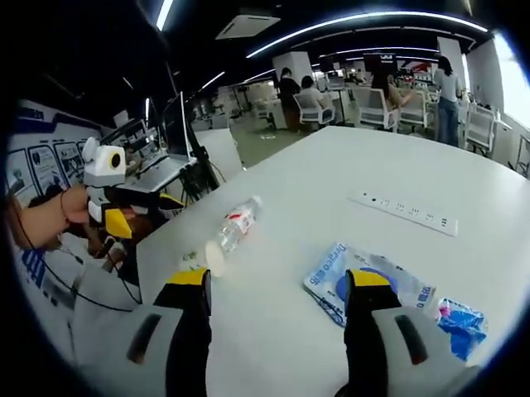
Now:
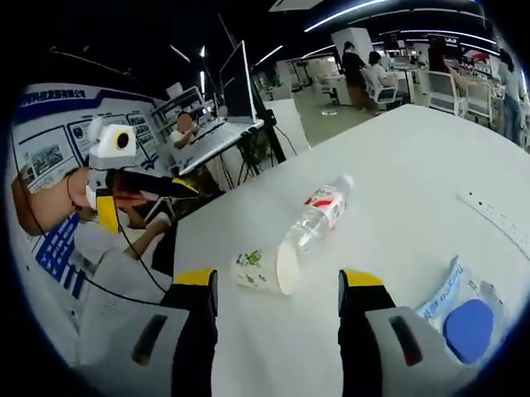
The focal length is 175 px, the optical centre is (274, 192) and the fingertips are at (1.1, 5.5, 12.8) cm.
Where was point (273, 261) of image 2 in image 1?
[203, 254]
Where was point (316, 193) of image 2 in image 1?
[232, 210]
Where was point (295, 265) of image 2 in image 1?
[220, 259]
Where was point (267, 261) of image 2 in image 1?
[200, 255]
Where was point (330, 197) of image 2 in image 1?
[240, 212]
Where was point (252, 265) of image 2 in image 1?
[192, 259]
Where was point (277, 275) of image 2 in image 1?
[207, 262]
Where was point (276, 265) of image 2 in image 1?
[205, 256]
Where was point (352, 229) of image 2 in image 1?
[260, 233]
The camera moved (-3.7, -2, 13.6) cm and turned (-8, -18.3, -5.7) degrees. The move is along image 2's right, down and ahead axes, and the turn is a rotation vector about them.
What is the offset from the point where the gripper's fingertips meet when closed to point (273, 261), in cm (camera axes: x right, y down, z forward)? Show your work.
Same point in image 1: (203, 254)
Lens distortion: too large to triangulate
Depth ≈ 19.6 cm
Right of the camera ≈ -0.1 cm
Down from the camera ≈ 8.2 cm
Offset = (right, down, depth) - fingertips = (-0.1, 8.2, 19.6) - (1.1, 5.5, 12.8) = (-1.2, 2.7, 6.8) cm
Between the fingers? no
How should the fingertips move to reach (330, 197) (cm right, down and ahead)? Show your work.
Same point in image 1: (240, 212)
Lens distortion: too large to triangulate
Depth ≈ 26.3 cm
Right of the camera ≈ 8.8 cm
Down from the camera ≈ 0.7 cm
Offset = (right, down, depth) - fingertips = (8.8, 0.7, 26.3) - (1.1, 5.5, 12.8) = (7.7, -4.8, 13.5) cm
Between the fingers? no
